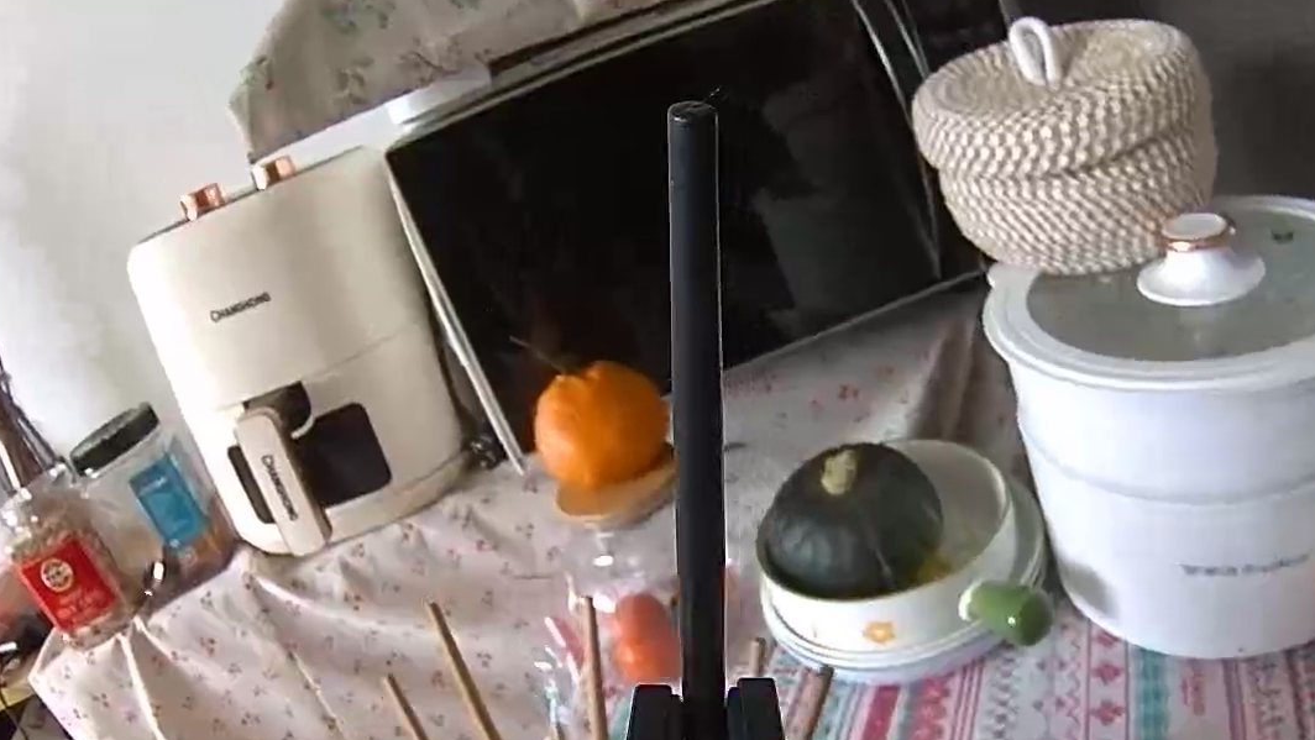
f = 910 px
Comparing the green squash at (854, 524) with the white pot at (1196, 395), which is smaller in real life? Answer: The green squash.
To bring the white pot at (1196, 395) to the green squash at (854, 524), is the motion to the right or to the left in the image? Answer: Left.
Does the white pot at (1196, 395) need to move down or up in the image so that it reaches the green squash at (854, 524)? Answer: Down.
